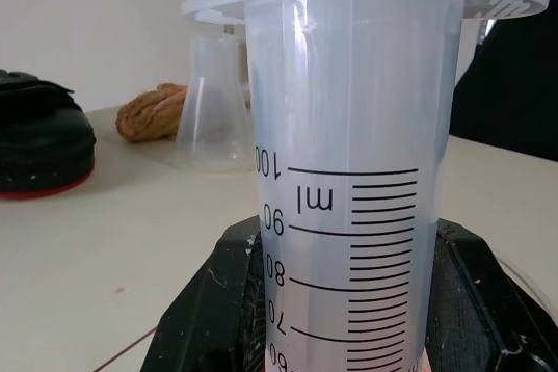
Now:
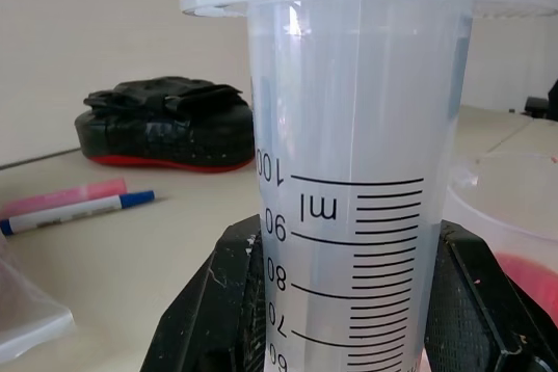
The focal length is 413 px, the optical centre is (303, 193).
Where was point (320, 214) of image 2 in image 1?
moved
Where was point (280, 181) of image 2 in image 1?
moved
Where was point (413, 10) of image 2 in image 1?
moved
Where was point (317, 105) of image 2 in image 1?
moved
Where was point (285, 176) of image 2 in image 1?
moved
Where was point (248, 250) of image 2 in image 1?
on the gripper
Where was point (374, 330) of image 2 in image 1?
moved
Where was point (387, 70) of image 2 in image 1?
moved
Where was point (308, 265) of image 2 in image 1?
moved
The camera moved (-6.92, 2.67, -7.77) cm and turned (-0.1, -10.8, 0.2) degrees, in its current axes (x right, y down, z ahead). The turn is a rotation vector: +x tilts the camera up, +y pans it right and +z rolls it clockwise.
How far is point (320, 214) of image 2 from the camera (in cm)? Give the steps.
Match in image 1: it moved, so can't triangulate
Depth by eye ≈ 6.9 cm
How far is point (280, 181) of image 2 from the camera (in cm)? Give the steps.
Match in image 1: it moved, so can't triangulate
Depth by eye ≈ 7.2 cm
